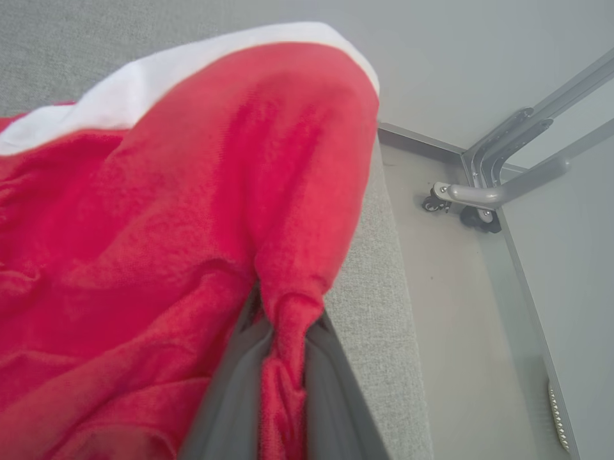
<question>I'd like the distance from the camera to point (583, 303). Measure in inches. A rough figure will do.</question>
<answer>24 inches</answer>
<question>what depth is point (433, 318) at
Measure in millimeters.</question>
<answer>679 millimeters</answer>
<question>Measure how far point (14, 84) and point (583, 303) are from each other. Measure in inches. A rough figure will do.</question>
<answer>32 inches</answer>
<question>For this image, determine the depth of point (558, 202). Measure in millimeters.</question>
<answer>654 millimeters</answer>
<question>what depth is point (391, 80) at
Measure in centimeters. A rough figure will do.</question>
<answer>67 centimeters</answer>
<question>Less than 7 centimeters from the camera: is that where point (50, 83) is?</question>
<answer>nope</answer>
